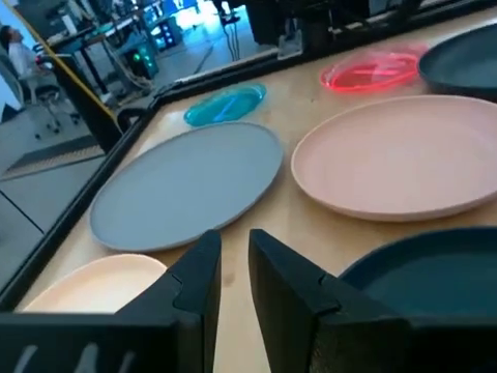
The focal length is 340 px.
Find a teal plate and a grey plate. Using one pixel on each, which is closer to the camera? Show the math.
Teal plate: pixel (233, 103), depth ≈ 61.4 cm
Grey plate: pixel (195, 181), depth ≈ 43.9 cm
Depths: 43.9 < 61.4
Closer to the camera: grey plate
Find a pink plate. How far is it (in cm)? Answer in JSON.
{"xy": [410, 159], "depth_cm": 33.1}
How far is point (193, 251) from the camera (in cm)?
8.7
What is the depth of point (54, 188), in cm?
281.9
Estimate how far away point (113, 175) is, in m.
0.56
